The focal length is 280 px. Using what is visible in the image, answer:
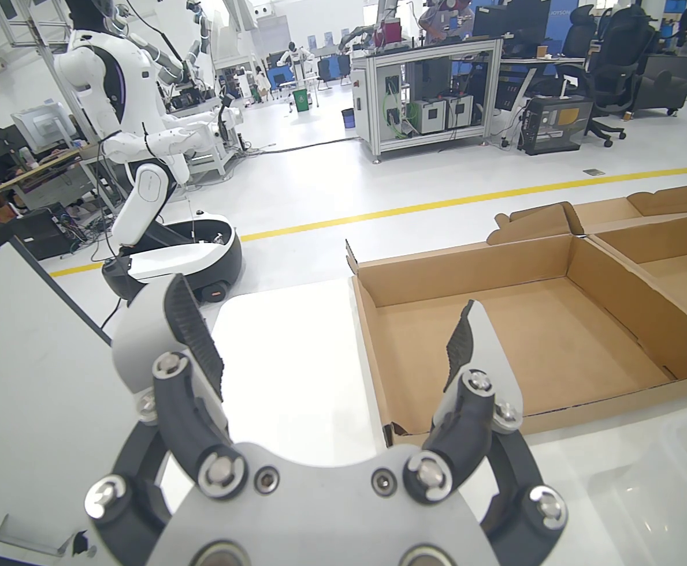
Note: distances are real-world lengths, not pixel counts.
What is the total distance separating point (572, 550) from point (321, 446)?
0.733 feet

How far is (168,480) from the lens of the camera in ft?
0.849

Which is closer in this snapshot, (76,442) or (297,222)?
(76,442)

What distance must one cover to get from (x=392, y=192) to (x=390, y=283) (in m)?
2.129

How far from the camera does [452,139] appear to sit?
9.811ft

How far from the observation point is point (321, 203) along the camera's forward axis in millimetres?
2397

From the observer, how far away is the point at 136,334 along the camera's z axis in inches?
3.12

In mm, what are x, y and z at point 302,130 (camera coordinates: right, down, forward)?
(-639, -2385, 4271)

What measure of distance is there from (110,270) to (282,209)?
140.6 centimetres

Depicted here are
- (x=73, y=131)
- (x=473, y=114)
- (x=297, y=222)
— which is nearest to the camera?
(x=297, y=222)

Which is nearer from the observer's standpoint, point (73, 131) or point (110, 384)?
point (110, 384)

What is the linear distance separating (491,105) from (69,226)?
4.463m

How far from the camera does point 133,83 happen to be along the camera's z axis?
102.5 centimetres

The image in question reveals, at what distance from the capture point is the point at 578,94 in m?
2.783

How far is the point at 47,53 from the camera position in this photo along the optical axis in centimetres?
264.5

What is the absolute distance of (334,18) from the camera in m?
4.652

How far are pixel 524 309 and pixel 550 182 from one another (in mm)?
2380

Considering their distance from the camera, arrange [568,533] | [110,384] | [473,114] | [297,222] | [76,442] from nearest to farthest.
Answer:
[568,533] → [76,442] → [110,384] → [297,222] → [473,114]

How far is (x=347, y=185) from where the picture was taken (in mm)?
2610

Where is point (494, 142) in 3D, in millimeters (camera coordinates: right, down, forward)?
(1587, -1478, 2969)

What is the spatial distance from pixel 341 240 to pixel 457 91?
249.5 centimetres

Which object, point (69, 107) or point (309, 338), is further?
point (69, 107)

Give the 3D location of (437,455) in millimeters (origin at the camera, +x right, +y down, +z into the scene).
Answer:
(22, 40, 63)
